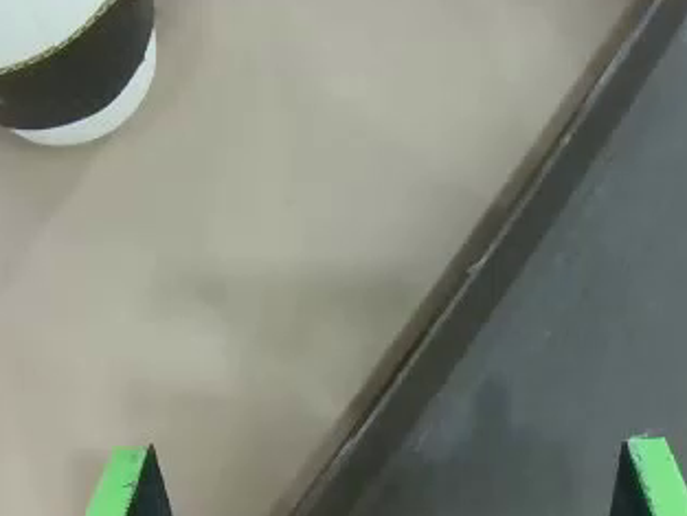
How far would I have to move to get from the point at (143, 268) to the point at (472, 402) in a straight line (meters)?
0.112
The point at (139, 218) to the point at (51, 275), how far (meters)?
0.034
Length of the straight line joining the point at (284, 413) and the point at (161, 104) (meters)?
0.106
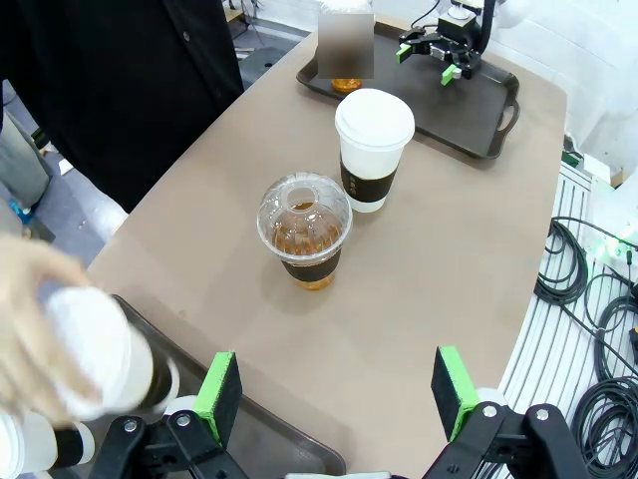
How far would I have to move to get from the point at (531, 39) to the point at (597, 66) in a straight line (meters)?
0.297
The point at (480, 186) to the point at (224, 114), how far (meters)?
0.462
Length of the straight line joining the point at (259, 18) and the point at (439, 287) (meters)?
2.283
